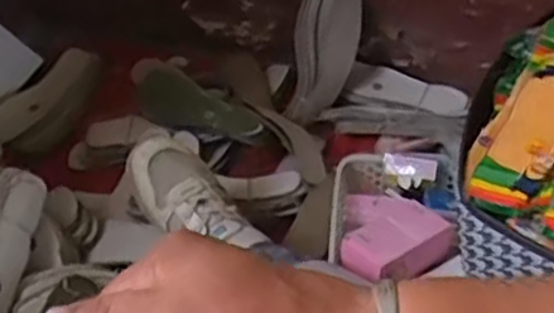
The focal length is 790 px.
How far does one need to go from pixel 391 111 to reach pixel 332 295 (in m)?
0.897

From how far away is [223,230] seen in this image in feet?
3.098

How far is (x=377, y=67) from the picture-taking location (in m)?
1.270

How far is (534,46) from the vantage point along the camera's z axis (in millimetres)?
805

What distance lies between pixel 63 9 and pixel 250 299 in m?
1.300

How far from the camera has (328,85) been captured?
119.1cm

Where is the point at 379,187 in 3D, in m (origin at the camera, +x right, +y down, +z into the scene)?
(0.136, 0.041, 1.043)

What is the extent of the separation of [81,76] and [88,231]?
367mm

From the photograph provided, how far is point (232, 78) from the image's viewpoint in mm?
1299

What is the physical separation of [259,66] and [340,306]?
41.42 inches

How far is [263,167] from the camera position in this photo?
1.188m

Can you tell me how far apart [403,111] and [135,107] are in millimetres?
455

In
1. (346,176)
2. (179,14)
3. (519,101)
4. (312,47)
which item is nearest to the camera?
(519,101)

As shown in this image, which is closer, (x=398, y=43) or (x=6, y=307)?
(x=6, y=307)

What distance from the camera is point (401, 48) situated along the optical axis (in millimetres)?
1243

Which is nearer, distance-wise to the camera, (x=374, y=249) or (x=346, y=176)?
(x=374, y=249)

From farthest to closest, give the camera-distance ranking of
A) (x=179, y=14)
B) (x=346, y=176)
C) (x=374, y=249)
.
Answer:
(x=179, y=14) > (x=346, y=176) > (x=374, y=249)

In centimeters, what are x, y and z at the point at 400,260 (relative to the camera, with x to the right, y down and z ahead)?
(13.9, 11.7, 88.1)

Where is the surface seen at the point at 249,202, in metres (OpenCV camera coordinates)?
(-0.037, 0.063, 1.079)

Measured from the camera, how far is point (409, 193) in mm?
1009

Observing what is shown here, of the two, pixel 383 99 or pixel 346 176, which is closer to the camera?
pixel 346 176

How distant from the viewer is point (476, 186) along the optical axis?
68.4 centimetres

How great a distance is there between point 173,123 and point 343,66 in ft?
0.882
